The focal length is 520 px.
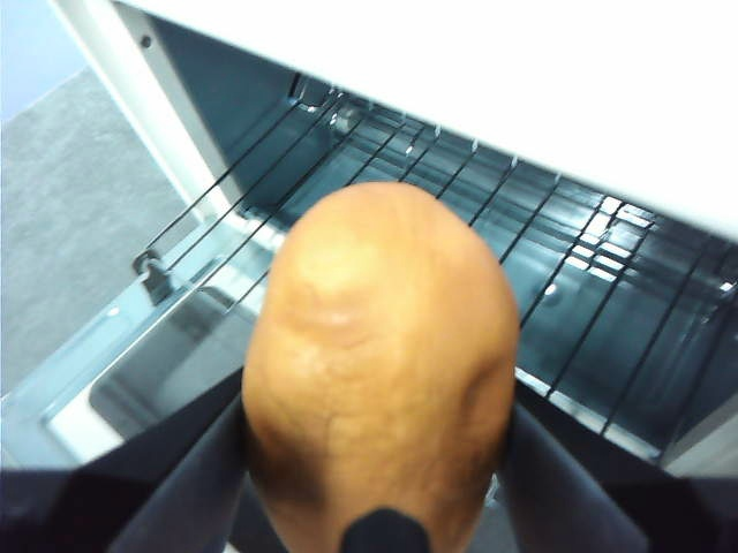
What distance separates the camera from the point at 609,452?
89mm

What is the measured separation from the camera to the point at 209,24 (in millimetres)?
154

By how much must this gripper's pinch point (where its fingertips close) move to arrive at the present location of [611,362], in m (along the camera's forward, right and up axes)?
(0.122, 0.114, -0.017)

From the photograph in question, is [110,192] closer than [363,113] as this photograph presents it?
No

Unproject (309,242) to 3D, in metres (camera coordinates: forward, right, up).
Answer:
(0.087, -0.012, 0.005)

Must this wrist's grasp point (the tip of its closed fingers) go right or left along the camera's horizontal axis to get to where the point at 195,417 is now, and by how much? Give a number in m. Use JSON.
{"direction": "left", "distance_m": 0.034}

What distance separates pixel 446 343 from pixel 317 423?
0.080 feet

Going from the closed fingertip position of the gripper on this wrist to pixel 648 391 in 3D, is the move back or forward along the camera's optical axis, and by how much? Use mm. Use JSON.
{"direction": "forward", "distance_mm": 109}

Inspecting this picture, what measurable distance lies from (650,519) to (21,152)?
56.3 centimetres

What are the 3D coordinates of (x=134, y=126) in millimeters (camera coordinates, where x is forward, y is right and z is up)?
(260, -121, 74)

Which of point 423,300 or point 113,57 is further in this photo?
point 113,57

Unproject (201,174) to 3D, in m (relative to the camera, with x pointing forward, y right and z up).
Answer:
(0.285, -0.097, 0.055)

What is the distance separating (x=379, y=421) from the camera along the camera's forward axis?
0.081 metres

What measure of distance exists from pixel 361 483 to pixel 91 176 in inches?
17.66

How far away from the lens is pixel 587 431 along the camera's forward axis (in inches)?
3.83

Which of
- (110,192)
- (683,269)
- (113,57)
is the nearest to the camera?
(113,57)

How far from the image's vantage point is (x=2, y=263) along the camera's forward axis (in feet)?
1.329

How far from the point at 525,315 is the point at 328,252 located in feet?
0.694

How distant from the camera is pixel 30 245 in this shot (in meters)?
0.411

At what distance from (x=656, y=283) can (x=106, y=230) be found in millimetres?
383

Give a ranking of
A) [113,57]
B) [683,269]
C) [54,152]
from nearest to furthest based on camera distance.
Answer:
[113,57]
[683,269]
[54,152]

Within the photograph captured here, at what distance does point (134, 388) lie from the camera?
1.061 ft

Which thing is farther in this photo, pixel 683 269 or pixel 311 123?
pixel 311 123

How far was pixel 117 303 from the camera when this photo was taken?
31.4 cm

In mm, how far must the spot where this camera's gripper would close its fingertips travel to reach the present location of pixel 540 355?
154

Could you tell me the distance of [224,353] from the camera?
0.328 metres

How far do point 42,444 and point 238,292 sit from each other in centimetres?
12.5
